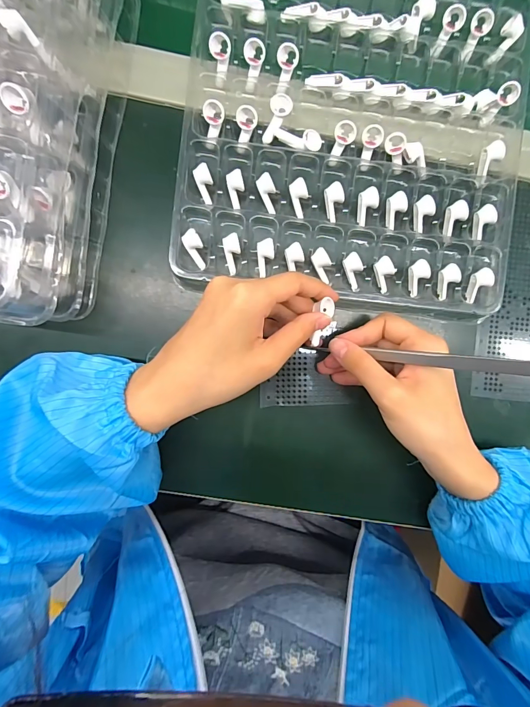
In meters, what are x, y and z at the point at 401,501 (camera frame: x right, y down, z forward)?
(0.115, 0.122, 0.307)

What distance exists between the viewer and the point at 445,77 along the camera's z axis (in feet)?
0.87

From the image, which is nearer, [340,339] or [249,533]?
[340,339]

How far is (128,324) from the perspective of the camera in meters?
0.30

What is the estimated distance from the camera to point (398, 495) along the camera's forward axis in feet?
1.01

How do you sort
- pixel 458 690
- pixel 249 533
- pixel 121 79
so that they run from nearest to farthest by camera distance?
pixel 458 690, pixel 121 79, pixel 249 533

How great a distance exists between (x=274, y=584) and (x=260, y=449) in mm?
130

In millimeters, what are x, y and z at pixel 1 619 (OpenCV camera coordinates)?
(-153, 155, 240)

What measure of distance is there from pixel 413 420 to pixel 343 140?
8.15 inches

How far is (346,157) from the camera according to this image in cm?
27.6

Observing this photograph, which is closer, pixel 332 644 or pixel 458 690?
pixel 458 690

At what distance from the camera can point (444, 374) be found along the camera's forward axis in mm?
231

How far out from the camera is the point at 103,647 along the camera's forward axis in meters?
0.25

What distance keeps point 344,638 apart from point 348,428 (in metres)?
0.15

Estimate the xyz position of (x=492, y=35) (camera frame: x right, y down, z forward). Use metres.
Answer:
(0.179, -0.250, 0.260)

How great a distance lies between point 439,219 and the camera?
27.3 centimetres

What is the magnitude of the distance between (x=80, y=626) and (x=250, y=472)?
14.1 centimetres

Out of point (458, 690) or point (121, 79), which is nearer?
point (458, 690)

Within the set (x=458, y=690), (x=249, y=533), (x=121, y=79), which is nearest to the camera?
(x=458, y=690)

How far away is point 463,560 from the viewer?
272 mm

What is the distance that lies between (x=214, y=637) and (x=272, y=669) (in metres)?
0.05

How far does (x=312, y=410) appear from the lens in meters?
0.30

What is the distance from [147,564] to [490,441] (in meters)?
0.29
